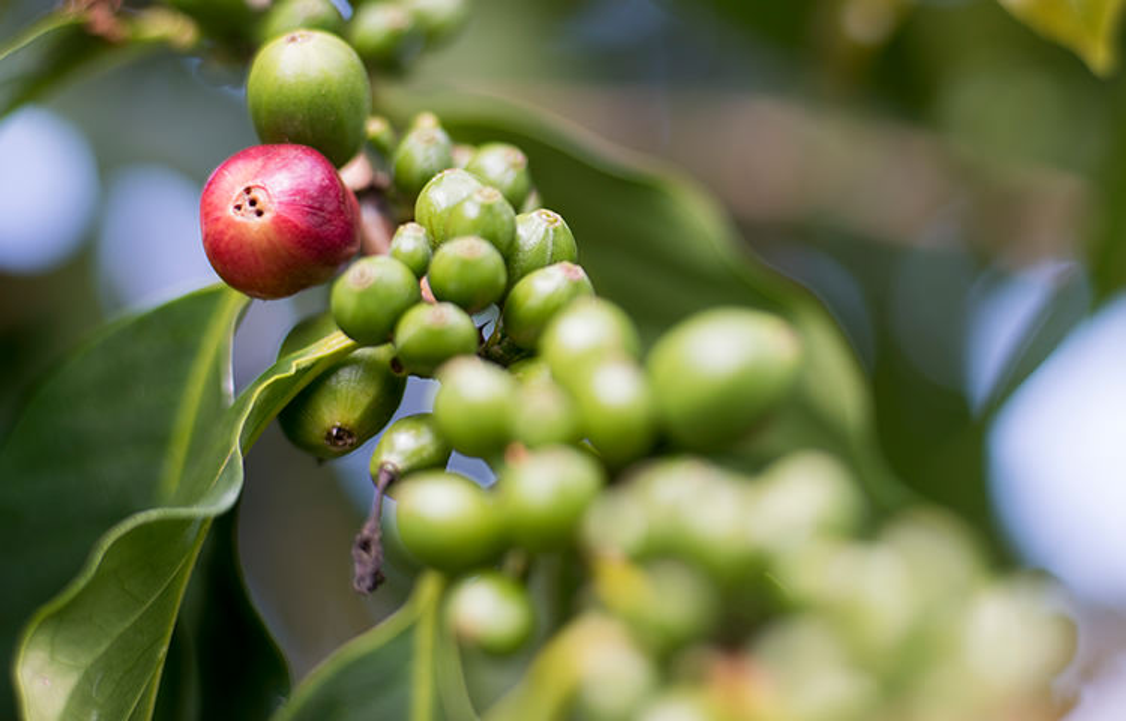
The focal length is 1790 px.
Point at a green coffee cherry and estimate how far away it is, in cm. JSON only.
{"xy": [721, 374], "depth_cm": 13.4}
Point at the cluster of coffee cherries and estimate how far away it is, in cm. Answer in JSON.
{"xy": [592, 448], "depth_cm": 14.3}
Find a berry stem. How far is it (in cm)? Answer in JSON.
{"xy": [371, 538], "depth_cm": 15.8}
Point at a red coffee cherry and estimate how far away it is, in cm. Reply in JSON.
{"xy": [278, 220], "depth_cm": 16.9}
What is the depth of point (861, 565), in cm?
12.8
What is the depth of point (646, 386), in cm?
13.9
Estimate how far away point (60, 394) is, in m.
0.214
